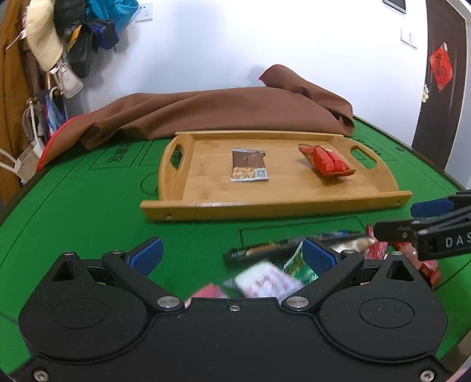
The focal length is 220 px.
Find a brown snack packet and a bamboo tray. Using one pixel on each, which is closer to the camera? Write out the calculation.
Brown snack packet: pixel (249, 164), depth ≈ 32.5 cm
Bamboo tray: pixel (206, 206), depth ≈ 23.3 cm
Depths: 23.3 < 32.5
Closer: bamboo tray
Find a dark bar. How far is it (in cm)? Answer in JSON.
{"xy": [283, 247], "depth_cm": 19.6}
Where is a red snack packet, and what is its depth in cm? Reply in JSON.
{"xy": [325, 162], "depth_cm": 30.7}
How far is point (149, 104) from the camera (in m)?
0.46
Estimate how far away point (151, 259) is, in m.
0.12
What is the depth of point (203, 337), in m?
0.05
